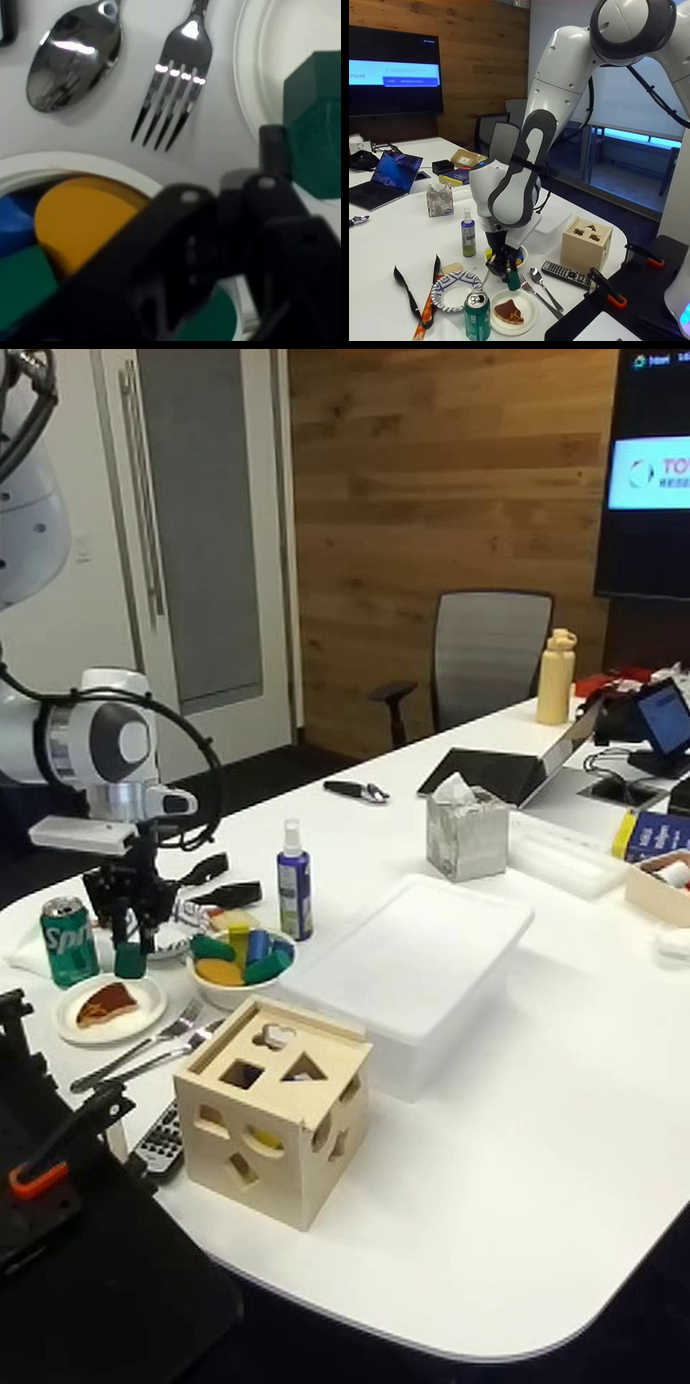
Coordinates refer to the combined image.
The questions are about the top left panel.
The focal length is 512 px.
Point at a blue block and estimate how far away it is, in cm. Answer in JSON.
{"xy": [5, 226], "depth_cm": 23.2}
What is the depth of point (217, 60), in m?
0.260
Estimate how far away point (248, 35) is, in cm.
24.5
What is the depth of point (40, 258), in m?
0.229
